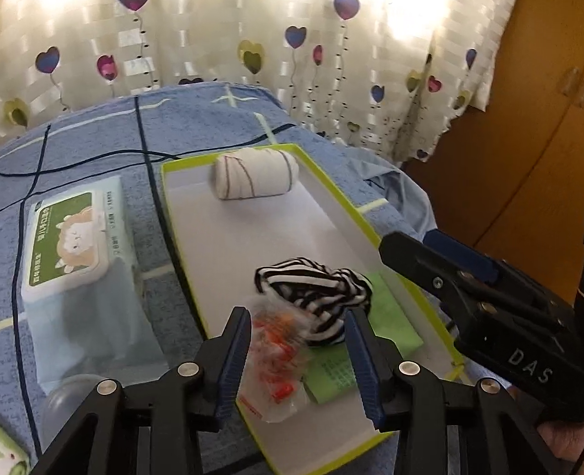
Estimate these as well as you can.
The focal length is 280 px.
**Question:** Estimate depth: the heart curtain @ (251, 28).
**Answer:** ~42.1 cm

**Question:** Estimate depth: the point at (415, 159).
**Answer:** ~90.4 cm

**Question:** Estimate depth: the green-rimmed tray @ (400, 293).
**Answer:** ~21.8 cm

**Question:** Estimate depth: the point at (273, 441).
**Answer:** ~14.3 cm

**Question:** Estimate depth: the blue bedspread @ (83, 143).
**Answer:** ~30.3 cm

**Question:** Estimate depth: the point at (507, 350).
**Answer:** ~7.3 cm

